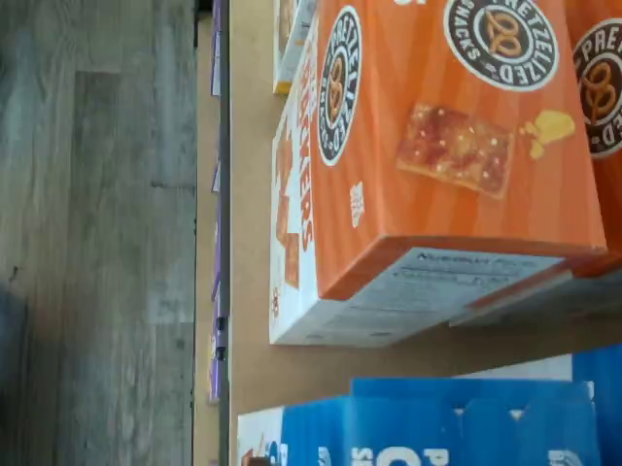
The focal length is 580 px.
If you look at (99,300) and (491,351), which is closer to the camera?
(491,351)

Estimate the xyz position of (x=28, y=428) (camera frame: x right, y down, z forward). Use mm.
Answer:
(-464, 295, 941)

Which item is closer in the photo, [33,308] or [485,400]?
[485,400]

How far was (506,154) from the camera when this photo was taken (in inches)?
6.86

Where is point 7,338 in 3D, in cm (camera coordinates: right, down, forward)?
(-51.6, 15.7, 97.5)

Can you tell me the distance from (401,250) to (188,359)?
0.917m

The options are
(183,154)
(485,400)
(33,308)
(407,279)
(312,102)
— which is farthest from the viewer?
(183,154)

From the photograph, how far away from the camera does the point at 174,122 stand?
1169mm

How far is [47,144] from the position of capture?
3.593ft

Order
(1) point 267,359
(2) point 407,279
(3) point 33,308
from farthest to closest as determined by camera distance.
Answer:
(3) point 33,308
(1) point 267,359
(2) point 407,279

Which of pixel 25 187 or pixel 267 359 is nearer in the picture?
pixel 267 359

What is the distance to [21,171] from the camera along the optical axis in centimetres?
106.8

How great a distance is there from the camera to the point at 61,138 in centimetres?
110.5

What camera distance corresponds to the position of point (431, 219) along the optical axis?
163 mm

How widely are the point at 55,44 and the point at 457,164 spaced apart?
120.1 cm

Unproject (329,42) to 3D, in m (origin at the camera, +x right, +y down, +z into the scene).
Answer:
(0.004, -0.079, 0.231)

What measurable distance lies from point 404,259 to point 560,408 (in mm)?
59

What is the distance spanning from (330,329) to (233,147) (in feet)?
0.511

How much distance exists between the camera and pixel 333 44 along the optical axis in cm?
22.6

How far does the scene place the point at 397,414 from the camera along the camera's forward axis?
14.1 cm

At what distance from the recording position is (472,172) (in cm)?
17.0

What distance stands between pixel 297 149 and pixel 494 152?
12.7 centimetres

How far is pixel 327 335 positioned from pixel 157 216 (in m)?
0.847
